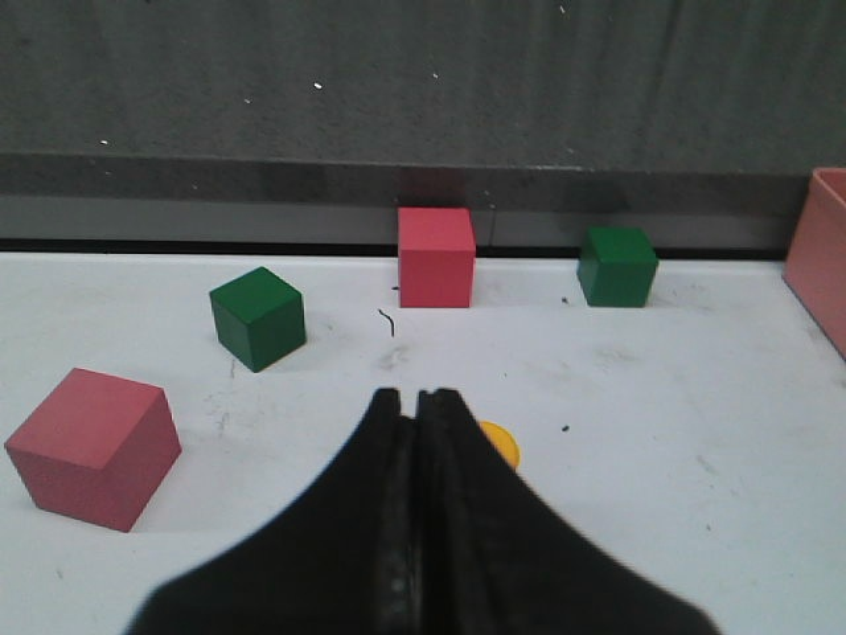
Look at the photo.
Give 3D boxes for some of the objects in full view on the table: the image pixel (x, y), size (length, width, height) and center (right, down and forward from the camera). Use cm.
red box: [99, 446], [6.0, 6.0, 5.9], [-18.4, 7.8, 38.0] cm
green cube: [258, 316], [4.9, 4.9, 4.9], [-12.0, 0.5, 47.7] cm

